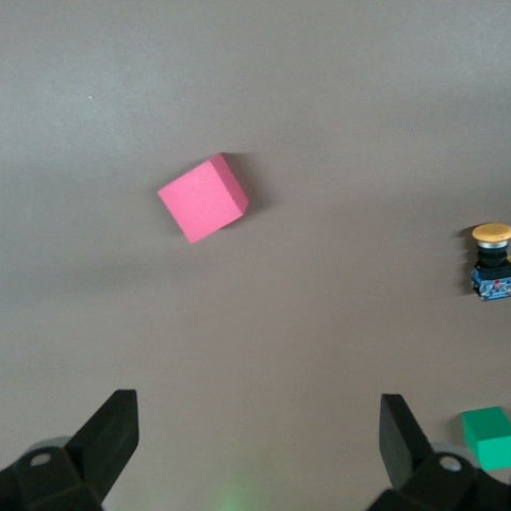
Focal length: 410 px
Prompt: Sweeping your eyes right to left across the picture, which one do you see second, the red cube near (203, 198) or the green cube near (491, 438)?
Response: The red cube

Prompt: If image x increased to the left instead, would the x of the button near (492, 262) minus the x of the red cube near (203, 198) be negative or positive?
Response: Negative

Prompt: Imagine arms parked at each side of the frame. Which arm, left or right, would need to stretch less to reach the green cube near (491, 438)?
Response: Right

